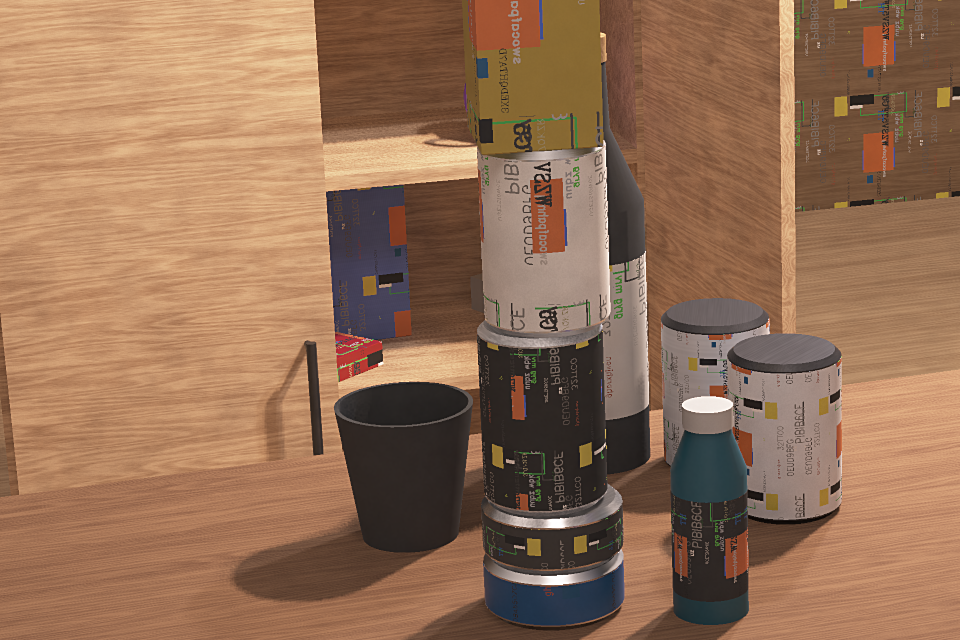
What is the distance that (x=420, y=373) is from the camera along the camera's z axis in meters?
2.65

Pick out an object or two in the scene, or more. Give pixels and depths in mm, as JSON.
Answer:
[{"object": "cup", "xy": [406, 461], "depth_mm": 1575}]

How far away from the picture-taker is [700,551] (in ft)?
4.80

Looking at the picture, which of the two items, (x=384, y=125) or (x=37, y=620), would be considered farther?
(x=384, y=125)

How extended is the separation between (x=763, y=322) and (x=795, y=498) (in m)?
0.14

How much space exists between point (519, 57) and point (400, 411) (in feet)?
1.14

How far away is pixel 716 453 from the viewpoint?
1.45 metres

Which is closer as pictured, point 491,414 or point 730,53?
point 491,414

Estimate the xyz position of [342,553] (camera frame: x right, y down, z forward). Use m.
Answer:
(-0.089, 0.151, 1.607)

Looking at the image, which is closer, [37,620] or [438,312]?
[37,620]

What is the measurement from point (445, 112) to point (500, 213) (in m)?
1.41

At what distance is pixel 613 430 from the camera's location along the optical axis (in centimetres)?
171.6

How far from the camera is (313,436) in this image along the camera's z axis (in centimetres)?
256.5

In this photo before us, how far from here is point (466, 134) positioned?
2.70m

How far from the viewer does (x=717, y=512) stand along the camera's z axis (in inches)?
57.24

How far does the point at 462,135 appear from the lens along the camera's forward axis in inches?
106.18

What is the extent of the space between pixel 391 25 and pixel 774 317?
67.9 centimetres

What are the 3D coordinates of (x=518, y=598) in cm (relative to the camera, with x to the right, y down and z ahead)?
(2.3, 16.5, 147.4)
